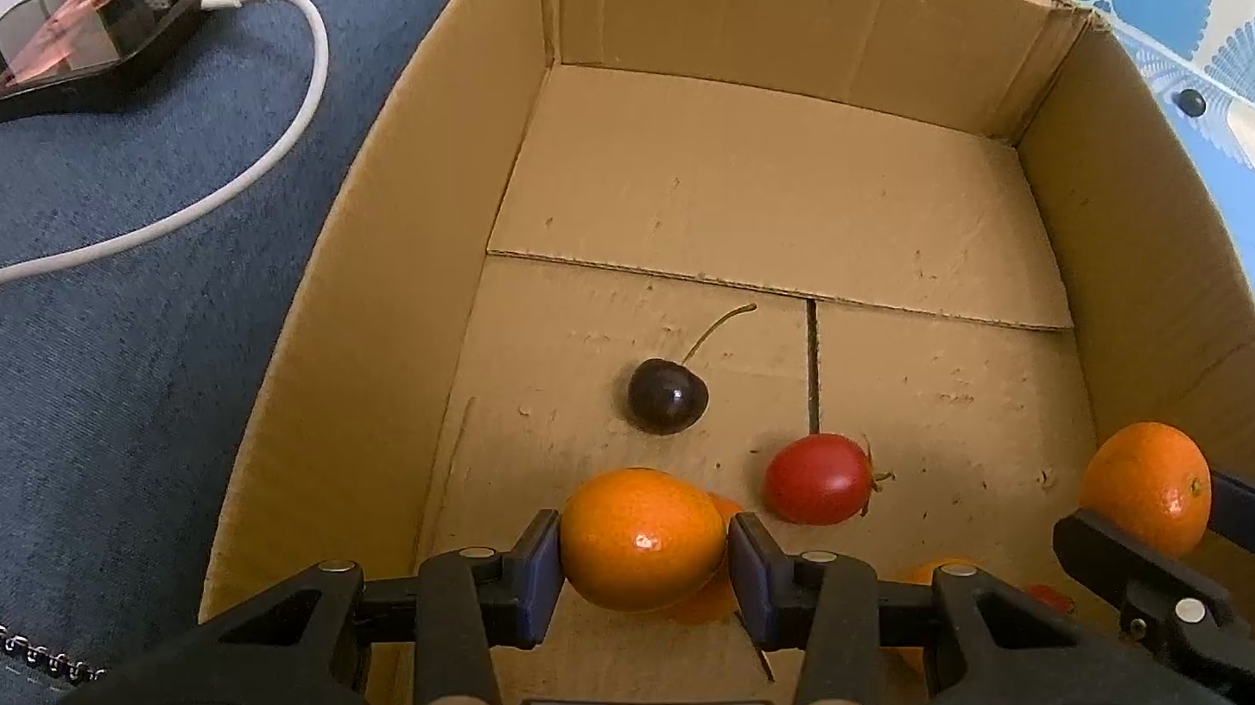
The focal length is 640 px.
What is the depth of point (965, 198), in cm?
28.8
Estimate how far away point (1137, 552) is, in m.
0.108
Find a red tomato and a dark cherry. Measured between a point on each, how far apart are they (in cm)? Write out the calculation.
Red tomato: at (818, 479), depth ≈ 19.6 cm
Dark cherry: at (667, 395), depth ≈ 21.3 cm
Gap across the image ≈ 5.4 cm
Depth gap = 21.3 − 19.6 = 1.7 cm
Straight-line distance = √(gap across the image² + depth gap²) = √(5.4² + 1.7²) = 5.7 cm
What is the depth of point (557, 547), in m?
0.125
